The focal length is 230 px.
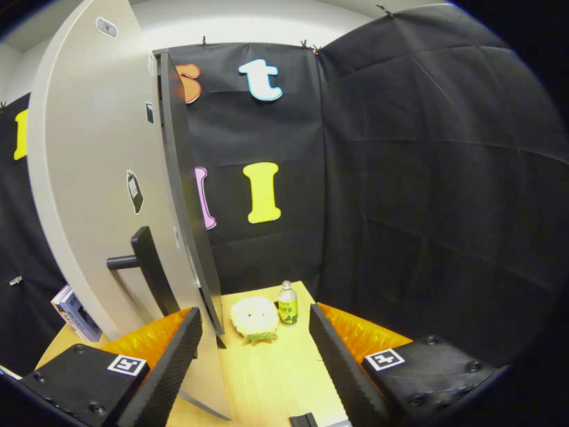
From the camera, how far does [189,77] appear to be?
2.565 ft

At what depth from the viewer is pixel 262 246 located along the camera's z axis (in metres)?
1.12

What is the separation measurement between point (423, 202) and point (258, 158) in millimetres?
726

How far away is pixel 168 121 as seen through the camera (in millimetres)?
354

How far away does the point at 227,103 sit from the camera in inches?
35.03

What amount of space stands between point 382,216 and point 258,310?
62.8 cm

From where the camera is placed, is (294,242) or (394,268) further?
(294,242)

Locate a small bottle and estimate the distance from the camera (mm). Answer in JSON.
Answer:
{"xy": [287, 303], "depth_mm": 649}

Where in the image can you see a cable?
(303, 422)

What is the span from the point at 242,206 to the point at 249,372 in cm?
78.9

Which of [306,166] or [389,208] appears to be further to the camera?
[306,166]

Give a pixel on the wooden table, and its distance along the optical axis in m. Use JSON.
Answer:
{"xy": [263, 379], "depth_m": 0.445}

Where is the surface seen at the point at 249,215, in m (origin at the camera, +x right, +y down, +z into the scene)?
(-0.162, 0.013, 1.061)

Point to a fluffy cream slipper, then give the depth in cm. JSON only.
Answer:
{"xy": [255, 319], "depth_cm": 61.1}

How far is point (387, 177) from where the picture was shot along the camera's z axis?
81.7 centimetres

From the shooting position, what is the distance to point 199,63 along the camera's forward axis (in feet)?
2.58

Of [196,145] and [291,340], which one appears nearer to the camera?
[291,340]

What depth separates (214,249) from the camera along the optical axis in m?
1.04

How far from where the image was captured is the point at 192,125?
85.9 centimetres

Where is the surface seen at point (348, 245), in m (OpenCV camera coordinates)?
(0.329, 0.185, 1.111)

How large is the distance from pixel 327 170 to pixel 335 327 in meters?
1.09
